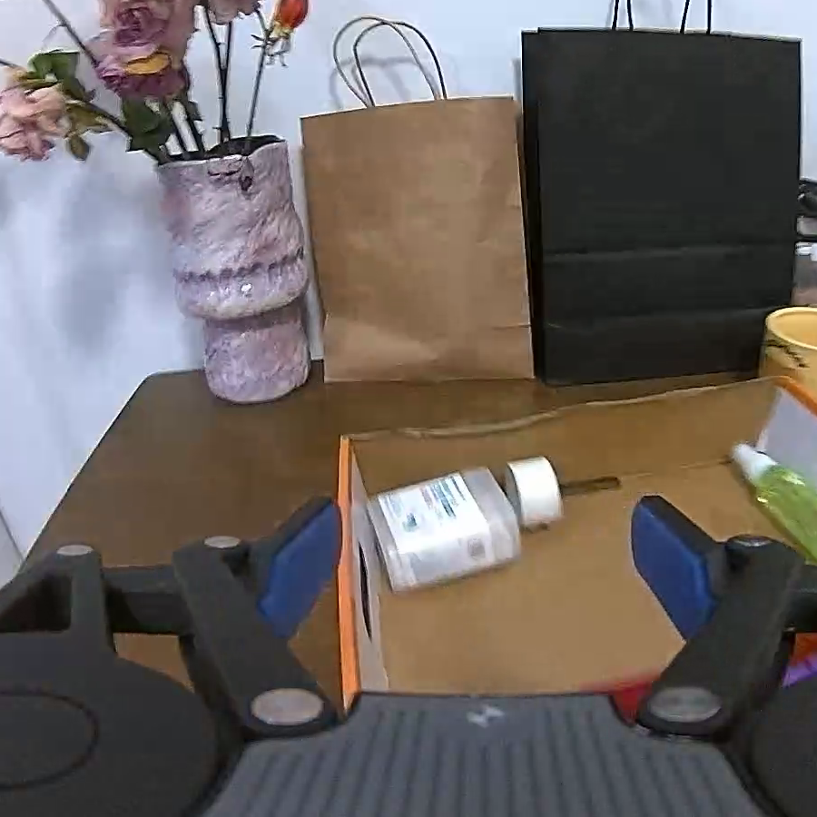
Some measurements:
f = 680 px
How long is the brown bag at (413, 189) in reality? about 350 millimetres
Does the brown bag at (413, 189) stretch wider than 400 millimetres? no
How far is the brown bag at (413, 189) to the black bag at (661, 144)? about 228 millimetres
How much distance separates the camera from the black bag at (661, 144)? about 565 millimetres
I'd like to know which is nearer the camera: the white tape roll or the brown bag at (413, 189). the white tape roll
